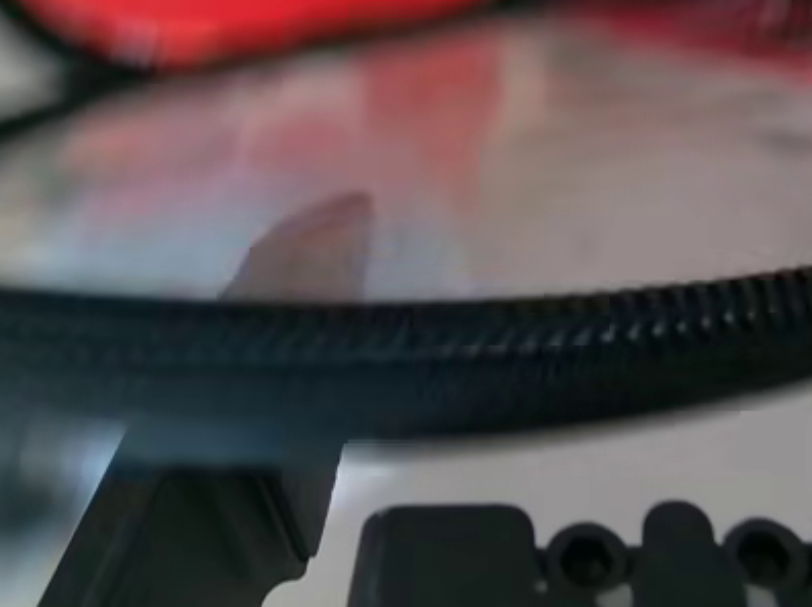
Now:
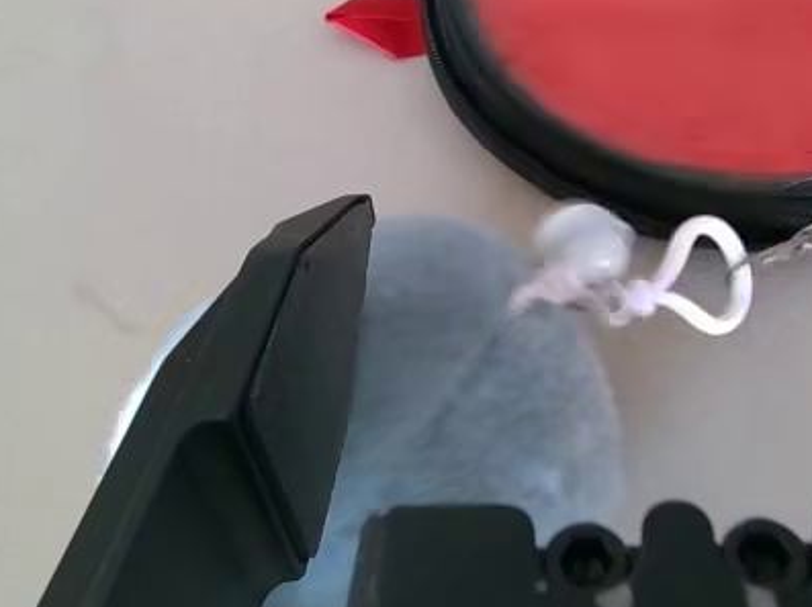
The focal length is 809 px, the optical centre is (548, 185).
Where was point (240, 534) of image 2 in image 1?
on the gripper
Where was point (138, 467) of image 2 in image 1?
on the gripper
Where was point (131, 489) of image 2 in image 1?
on the gripper
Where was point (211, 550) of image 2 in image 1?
on the gripper
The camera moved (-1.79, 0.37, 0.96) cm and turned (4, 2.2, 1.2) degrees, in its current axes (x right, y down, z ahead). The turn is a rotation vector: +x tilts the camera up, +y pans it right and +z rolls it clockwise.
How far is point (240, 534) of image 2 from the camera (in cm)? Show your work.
Match in image 1: it moves with the camera, so can't triangulate
Estimated depth ≈ 8.3 cm
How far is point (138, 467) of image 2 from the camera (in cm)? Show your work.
Match in image 1: it moves with the camera, so can't triangulate
Estimated depth ≈ 7.2 cm
